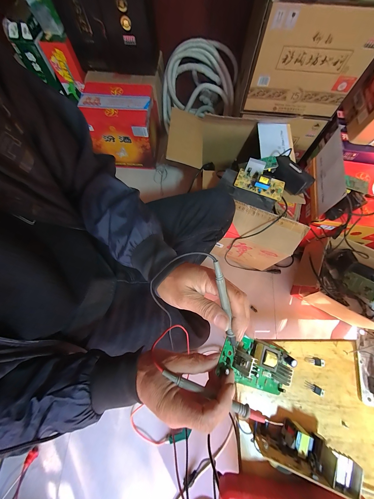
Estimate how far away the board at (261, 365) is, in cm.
27.2
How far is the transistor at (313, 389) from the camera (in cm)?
29.9
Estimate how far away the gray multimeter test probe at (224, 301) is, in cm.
24.0
